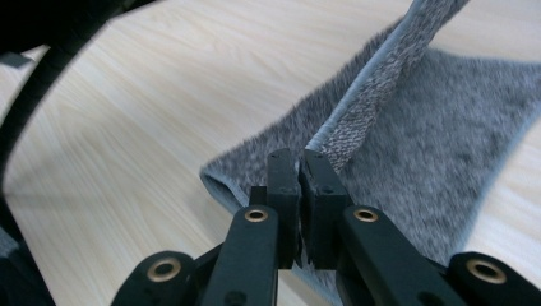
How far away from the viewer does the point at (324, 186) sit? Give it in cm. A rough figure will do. 8 cm from the camera.
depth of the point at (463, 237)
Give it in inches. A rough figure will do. It's roughly 7 in from the lens.
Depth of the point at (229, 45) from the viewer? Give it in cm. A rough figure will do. Close to 34 cm.
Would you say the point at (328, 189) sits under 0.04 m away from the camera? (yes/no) no
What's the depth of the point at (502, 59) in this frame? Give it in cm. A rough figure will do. Estimated at 29 cm.
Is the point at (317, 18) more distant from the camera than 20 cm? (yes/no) yes
